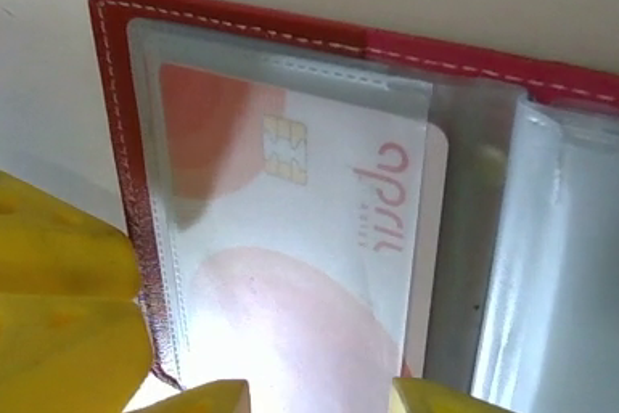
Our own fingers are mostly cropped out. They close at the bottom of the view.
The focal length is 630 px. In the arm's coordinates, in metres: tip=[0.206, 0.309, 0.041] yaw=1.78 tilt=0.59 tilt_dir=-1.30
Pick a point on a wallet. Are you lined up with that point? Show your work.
Wallet: pixel (581, 248)
Spot straight below the gripper: (386, 333)
Gap right in the picture: about 0.026 m
Gap up in the picture: about 0.027 m
Picture right, in the arm's axes = (cos(yaw), sin(yaw)) = (cos(1.78), sin(1.78)) = (-0.208, 0.978)
Picture up, in the arm's axes = (-sin(yaw), cos(yaw)) = (-0.978, -0.208)
Move = gap right * picture right + gap up * picture up = 0.026 * (-0.208, 0.978) + 0.027 * (-0.978, -0.208) = (-0.032, 0.020) m
New position = tip + move = (0.206, 0.309) + (-0.032, 0.020) = (0.174, 0.329) m
Distance to move = sqrt((-0.032)^2 + 0.020^2) = 0.038 m
Lined up (within 0.02 m)? 0.038 >= 0.02, so no
